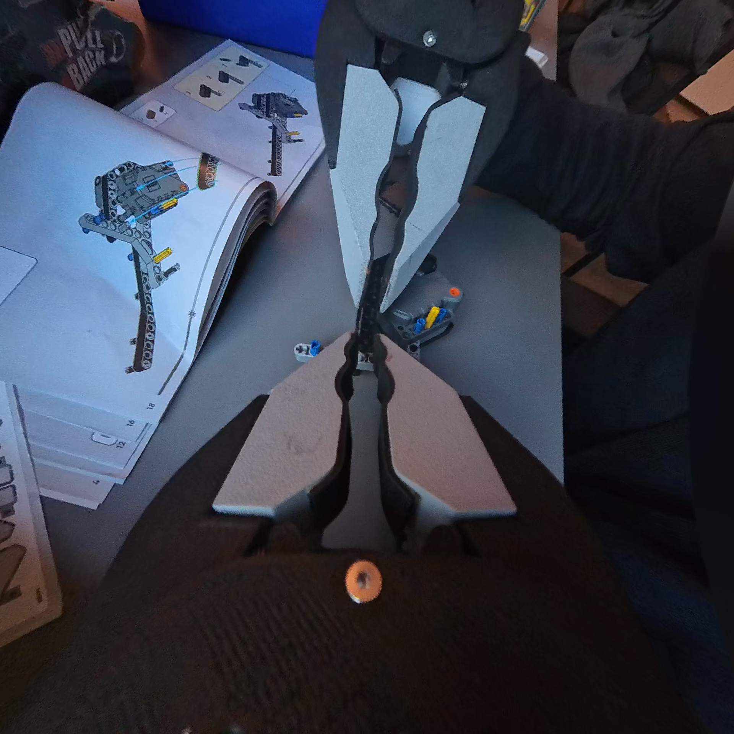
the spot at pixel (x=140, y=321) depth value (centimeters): 16
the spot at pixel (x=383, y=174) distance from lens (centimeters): 14
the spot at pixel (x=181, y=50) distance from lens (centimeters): 27
